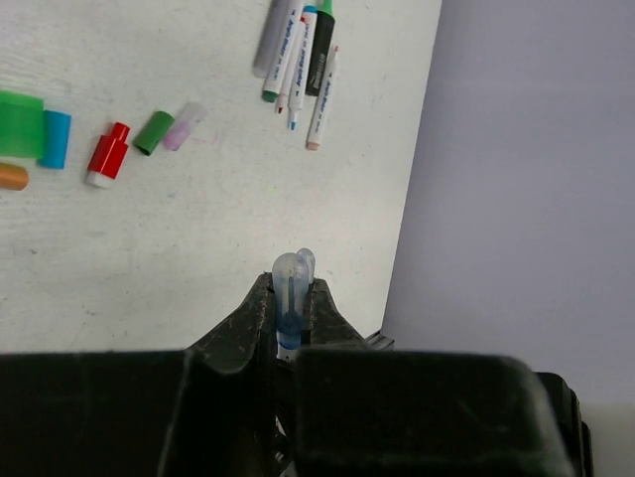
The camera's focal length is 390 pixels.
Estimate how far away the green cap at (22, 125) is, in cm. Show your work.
Actual span ≈ 3.0 cm
Edge pixels: (22, 94), (22, 156)
Apparent span = 156 − 94 = 62 px
Depth = focal length × actual span ÷ apparent span = 390 × 3.0 ÷ 62 = 18.9 cm
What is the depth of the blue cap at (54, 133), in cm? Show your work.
Actual span ≈ 2.9 cm
Edge pixels: (50, 167), (58, 113)
Apparent span = √((58 − 50)² + (167 − 113)²) = 55 px
Depth = focal length × actual span ÷ apparent span = 390 × 2.9 ÷ 55 = 20.6 cm
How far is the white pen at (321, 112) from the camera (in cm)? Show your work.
Actual span ≈ 11.5 cm
Edge pixels: (312, 150), (338, 46)
Apparent span = √((338 − 312)² + (150 − 46)²) = 107 px
Depth = focal length × actual span ÷ apparent span = 390 × 11.5 ÷ 107 = 41.9 cm
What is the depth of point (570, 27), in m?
0.59
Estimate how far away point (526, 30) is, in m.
0.62
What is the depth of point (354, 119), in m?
0.48
